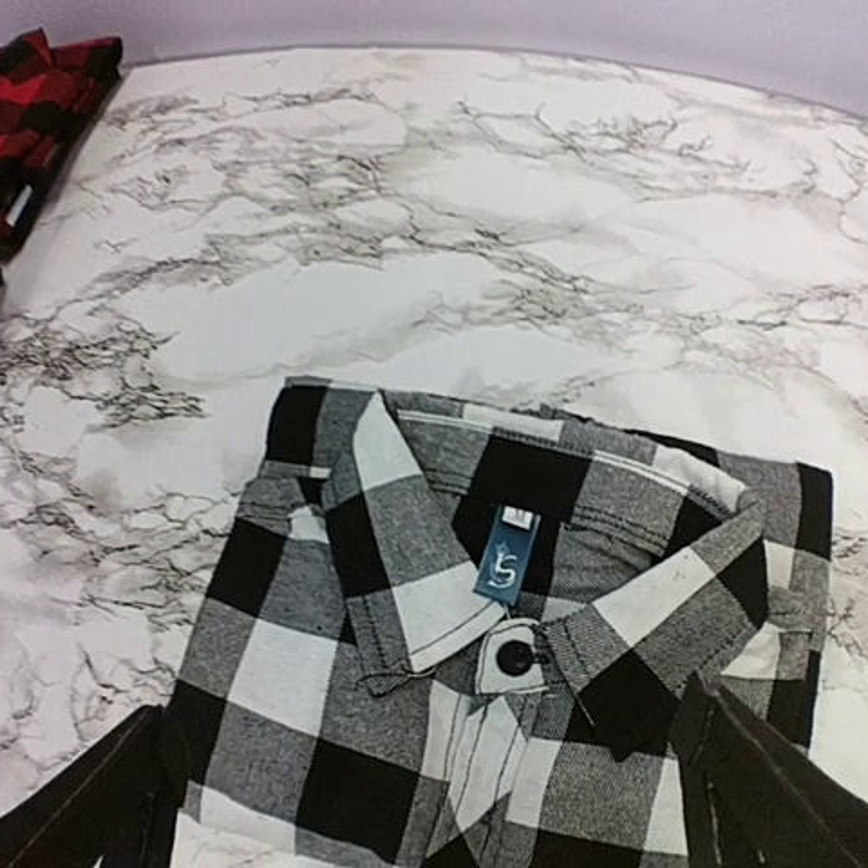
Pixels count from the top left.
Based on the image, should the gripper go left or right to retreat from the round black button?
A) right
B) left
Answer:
B)
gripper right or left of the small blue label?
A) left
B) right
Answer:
A)
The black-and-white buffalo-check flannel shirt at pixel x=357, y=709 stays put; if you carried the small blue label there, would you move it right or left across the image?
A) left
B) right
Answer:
A)
